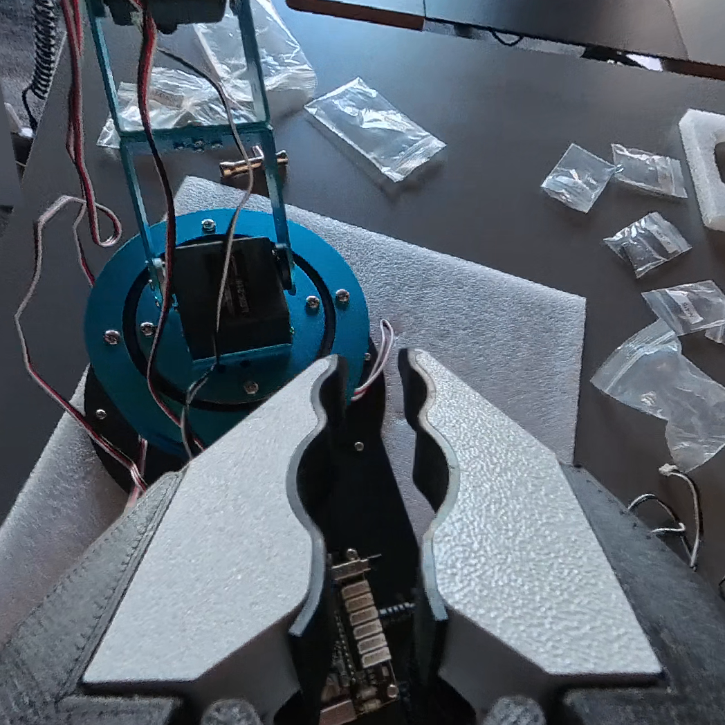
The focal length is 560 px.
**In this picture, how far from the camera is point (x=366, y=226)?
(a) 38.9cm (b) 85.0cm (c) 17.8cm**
a

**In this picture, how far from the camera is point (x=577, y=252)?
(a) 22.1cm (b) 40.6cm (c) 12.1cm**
b

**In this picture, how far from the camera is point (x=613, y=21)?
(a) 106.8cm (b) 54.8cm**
b

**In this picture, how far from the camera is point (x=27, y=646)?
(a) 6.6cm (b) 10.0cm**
a

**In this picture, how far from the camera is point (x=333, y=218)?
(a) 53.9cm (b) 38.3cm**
b

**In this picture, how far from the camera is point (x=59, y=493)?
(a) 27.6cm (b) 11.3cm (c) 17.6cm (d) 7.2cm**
a

